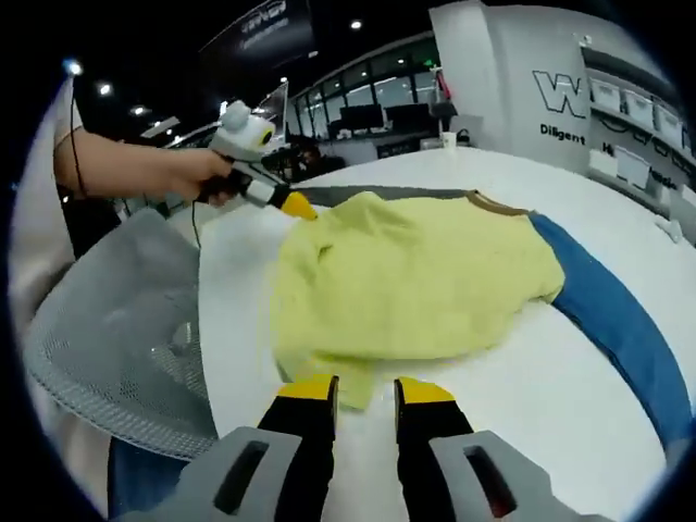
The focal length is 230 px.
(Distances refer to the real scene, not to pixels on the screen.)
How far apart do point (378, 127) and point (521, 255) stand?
125.91 inches

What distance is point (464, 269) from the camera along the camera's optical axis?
208mm

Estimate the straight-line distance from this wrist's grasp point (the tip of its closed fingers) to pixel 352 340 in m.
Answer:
0.037

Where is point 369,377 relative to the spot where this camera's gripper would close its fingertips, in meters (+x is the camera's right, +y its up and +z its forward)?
(-0.006, -0.016, 0.018)

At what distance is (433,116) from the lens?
2122 millimetres

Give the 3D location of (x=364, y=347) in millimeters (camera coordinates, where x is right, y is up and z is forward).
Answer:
(3, -52, 154)

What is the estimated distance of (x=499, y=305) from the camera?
0.545ft

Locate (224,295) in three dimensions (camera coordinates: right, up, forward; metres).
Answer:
(-0.172, -0.029, 0.253)

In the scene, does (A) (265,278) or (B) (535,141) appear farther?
(B) (535,141)

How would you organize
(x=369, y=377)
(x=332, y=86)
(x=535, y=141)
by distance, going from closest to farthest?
(x=369, y=377) → (x=535, y=141) → (x=332, y=86)

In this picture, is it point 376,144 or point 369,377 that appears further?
point 376,144

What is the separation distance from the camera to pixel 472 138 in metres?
1.822

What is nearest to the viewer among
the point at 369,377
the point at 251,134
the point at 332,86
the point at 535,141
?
the point at 369,377

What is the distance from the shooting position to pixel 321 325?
17.6cm

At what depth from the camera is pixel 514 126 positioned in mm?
1715

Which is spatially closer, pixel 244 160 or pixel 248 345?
pixel 248 345

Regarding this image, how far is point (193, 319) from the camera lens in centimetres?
23.0

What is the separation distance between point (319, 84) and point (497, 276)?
21.255 feet

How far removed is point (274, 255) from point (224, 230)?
0.255 metres

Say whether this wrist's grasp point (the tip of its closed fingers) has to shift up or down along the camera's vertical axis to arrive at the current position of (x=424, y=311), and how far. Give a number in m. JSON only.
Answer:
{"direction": "up", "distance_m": 0.025}

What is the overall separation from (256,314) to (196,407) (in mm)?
113

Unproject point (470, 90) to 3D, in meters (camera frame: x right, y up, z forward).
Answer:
(1.186, 1.973, 1.697)

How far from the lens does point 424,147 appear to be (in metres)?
2.083

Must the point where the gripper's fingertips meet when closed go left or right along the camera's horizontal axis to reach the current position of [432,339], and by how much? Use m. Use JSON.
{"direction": "right", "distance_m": 0.040}

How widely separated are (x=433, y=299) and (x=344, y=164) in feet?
8.858

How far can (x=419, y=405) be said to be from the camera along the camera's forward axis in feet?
0.257

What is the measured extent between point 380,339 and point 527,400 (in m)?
0.116
